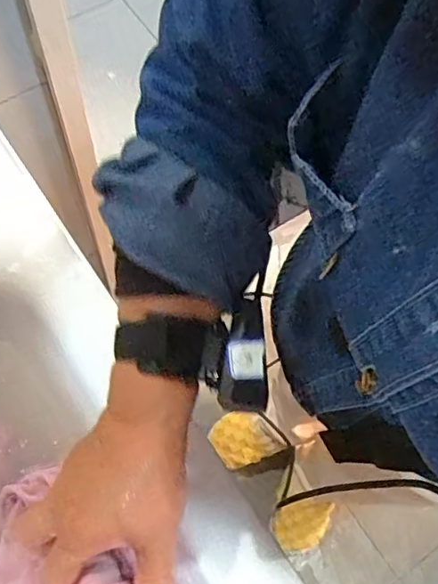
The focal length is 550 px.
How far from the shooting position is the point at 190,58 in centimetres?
30.7

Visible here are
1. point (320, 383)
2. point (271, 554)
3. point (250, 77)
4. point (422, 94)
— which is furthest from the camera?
point (320, 383)

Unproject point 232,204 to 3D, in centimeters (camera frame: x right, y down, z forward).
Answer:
(0.7, -5.1, 32.4)

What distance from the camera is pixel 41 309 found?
20.00 inches

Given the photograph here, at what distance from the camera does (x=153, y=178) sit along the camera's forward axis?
30.8 cm

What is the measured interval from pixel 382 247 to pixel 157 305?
0.436 feet

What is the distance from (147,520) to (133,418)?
58 mm

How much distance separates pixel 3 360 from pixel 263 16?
411 millimetres

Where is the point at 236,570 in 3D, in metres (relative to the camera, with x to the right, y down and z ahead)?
(0.012, 0.212, 0.413)

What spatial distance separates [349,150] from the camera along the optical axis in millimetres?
249

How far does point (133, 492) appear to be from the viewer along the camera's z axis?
0.31m

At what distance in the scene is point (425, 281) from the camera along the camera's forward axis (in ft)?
0.74

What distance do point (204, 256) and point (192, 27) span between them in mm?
124

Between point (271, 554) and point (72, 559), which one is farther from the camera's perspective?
point (271, 554)

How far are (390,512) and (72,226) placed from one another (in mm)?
753

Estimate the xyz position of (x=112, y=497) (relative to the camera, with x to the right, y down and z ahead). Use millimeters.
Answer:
(-61, 118, 309)

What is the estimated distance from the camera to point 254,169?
32.0cm

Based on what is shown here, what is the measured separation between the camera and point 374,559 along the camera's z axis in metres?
1.18

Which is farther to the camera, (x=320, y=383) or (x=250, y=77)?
(x=320, y=383)

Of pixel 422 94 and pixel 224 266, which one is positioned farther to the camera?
pixel 224 266

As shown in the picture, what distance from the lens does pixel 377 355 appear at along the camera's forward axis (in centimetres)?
26.5

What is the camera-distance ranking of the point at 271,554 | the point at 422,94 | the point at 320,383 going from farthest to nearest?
1. the point at 320,383
2. the point at 271,554
3. the point at 422,94

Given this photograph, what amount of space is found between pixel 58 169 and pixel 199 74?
414mm
